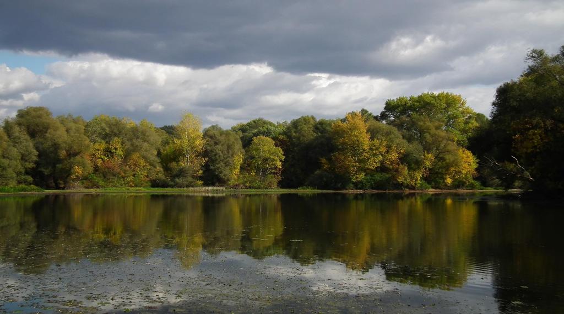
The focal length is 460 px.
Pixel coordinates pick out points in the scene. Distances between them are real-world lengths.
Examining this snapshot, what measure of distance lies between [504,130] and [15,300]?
43.9 m

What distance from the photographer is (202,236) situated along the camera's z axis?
21516mm

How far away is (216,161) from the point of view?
236 ft

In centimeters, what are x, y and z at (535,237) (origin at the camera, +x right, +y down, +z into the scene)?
(1190, 376, 2158)

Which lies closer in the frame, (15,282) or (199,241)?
(15,282)

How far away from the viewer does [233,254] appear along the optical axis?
55.8ft

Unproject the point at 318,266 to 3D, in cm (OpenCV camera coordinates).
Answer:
(119, 355, 1494)

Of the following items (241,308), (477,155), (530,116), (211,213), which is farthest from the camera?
(477,155)

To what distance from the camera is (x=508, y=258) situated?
53.7ft

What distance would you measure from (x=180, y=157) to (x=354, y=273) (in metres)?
62.5

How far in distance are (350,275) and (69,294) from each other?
25.1 ft

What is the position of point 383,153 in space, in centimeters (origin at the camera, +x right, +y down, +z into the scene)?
(1602, -52, 7275)

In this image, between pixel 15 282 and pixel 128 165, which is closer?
pixel 15 282

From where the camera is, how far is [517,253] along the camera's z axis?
17.3 m

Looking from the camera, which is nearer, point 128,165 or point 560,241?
point 560,241

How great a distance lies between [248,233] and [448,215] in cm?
1614

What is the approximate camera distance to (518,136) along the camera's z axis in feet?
136

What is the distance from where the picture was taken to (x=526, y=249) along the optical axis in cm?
1830

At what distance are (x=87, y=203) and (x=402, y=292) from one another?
121ft

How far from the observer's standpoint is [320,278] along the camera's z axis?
13.1m

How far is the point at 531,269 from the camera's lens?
14766 mm

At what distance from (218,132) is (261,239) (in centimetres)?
5531

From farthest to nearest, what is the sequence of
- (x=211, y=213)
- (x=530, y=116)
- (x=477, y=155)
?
(x=477, y=155) > (x=530, y=116) > (x=211, y=213)
